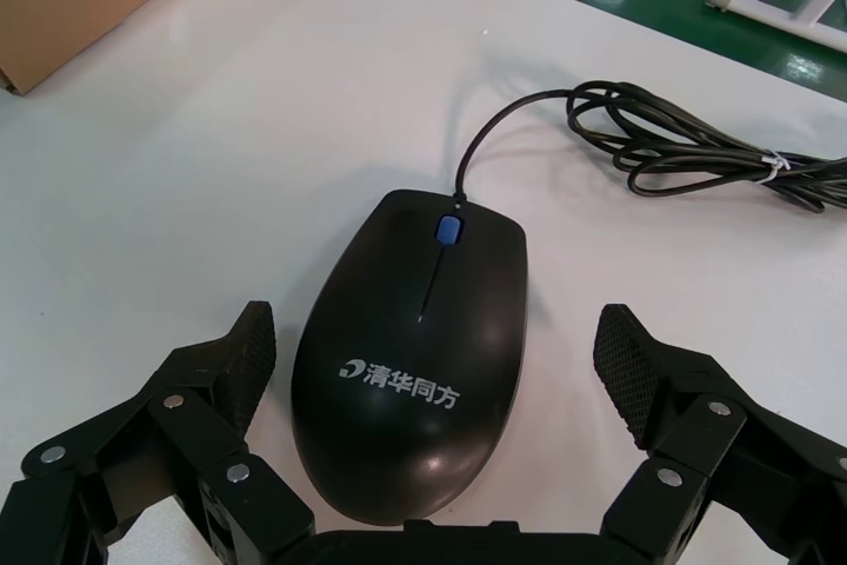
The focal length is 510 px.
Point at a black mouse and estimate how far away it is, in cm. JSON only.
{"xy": [409, 350], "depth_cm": 13.6}
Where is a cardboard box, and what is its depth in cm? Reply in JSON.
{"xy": [11, 40], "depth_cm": 20.7}
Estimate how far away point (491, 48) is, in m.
0.268
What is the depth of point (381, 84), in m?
0.247
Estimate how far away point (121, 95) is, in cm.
22.8
